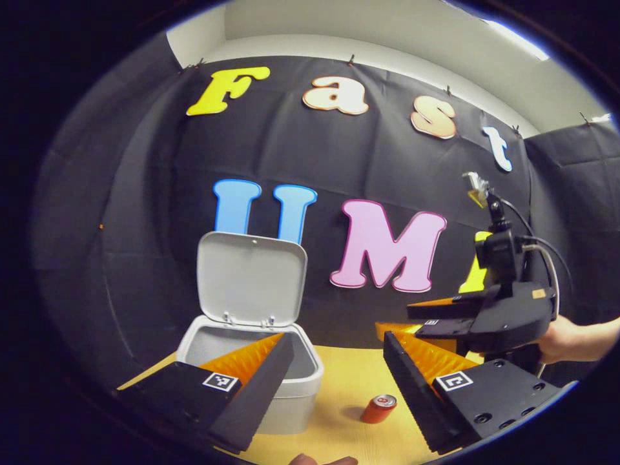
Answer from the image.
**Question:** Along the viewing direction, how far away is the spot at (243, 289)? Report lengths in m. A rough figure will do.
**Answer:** 0.36

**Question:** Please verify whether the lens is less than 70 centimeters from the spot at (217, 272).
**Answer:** Yep.

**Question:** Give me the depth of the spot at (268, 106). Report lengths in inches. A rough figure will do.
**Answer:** 24

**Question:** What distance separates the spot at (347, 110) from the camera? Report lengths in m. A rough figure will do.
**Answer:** 0.62

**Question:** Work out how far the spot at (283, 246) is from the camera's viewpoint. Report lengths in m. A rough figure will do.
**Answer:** 0.36

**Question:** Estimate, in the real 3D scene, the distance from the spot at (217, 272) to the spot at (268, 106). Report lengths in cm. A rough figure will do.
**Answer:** 65

